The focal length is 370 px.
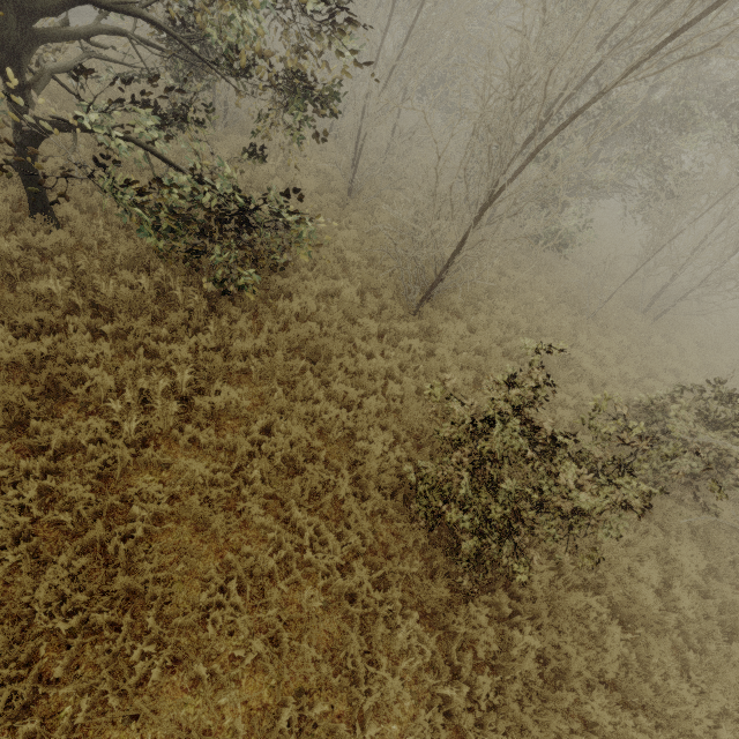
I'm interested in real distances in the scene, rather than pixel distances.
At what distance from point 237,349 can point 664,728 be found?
8.63 m

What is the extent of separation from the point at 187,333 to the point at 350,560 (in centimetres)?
478

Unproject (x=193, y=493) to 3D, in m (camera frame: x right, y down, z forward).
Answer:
(-2.48, 1.75, 5.21)

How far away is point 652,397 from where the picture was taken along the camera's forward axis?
8.28 metres

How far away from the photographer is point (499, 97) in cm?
667

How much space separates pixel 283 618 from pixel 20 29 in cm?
904

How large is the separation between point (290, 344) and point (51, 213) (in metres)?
5.52

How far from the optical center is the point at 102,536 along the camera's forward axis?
431cm

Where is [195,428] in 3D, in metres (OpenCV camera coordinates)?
(-2.75, 0.94, 5.85)

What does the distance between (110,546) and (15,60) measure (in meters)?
7.38

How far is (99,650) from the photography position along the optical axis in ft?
12.3

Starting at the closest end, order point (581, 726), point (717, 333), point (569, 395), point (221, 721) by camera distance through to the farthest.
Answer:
point (221, 721), point (581, 726), point (569, 395), point (717, 333)

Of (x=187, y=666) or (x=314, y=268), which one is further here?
(x=314, y=268)

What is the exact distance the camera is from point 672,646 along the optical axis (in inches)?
244

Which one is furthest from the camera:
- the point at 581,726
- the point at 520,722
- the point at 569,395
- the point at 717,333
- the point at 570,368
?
the point at 717,333

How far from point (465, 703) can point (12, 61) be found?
11.1 m

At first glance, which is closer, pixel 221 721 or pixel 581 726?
pixel 221 721

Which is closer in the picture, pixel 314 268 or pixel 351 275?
pixel 314 268

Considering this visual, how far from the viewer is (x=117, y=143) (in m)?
5.85

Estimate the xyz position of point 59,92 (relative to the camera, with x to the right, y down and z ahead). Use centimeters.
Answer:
(-877, -782, 1045)

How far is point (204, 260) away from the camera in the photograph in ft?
25.3

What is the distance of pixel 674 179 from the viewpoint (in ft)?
38.3

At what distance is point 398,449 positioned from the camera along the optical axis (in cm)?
619
